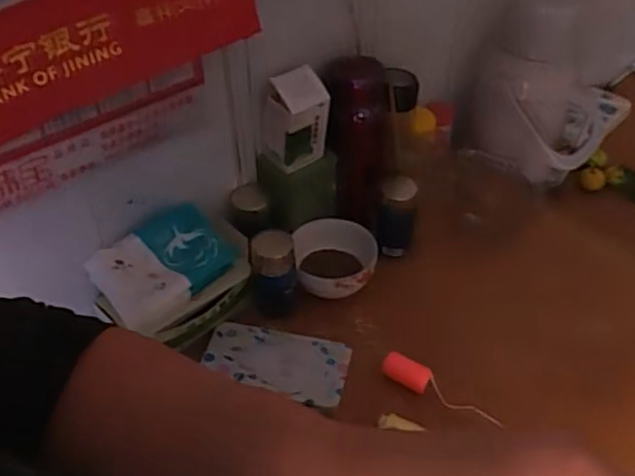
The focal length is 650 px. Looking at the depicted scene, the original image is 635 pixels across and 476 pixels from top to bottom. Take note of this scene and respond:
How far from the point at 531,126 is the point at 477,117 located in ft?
0.253

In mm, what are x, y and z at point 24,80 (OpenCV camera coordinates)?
(-233, -125, 529)

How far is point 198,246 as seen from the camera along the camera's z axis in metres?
0.716

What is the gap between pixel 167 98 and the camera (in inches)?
25.52

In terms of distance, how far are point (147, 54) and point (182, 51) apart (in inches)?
1.33

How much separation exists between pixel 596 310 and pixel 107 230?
22.89 inches

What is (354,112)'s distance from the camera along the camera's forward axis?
771 millimetres

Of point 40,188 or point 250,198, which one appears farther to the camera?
point 250,198

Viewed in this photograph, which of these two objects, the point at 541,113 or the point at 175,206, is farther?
the point at 541,113

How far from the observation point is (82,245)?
0.685 meters

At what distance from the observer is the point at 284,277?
756 millimetres

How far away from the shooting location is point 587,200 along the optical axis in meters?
1.128

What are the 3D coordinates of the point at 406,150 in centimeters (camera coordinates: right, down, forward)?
(12.0, -11.7, 87.4)

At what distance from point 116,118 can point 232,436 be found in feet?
1.506

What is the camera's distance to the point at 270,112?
74.7 centimetres

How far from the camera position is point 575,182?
3.782 feet

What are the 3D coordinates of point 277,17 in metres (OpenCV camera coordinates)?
(-0.063, -0.350, 1.043)

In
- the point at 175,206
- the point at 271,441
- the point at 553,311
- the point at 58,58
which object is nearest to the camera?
the point at 271,441

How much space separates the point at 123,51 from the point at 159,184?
0.180 m

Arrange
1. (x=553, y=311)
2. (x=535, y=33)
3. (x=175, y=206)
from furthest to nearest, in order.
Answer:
1. (x=535, y=33)
2. (x=553, y=311)
3. (x=175, y=206)

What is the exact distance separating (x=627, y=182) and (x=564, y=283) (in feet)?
1.462

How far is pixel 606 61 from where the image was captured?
4.457 feet
